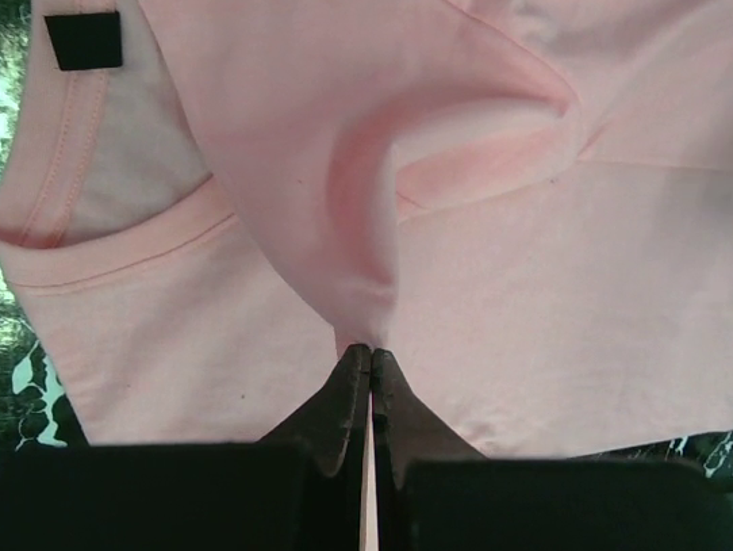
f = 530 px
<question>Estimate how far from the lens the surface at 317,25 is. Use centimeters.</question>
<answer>19.4</answer>
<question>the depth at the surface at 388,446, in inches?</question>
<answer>3.0</answer>
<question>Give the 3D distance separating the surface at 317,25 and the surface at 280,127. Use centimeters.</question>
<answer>3.9</answer>
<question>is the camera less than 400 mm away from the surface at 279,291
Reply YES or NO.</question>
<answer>YES</answer>
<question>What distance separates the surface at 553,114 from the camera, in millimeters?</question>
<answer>236</answer>
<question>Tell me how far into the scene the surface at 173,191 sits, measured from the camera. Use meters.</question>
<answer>0.198</answer>
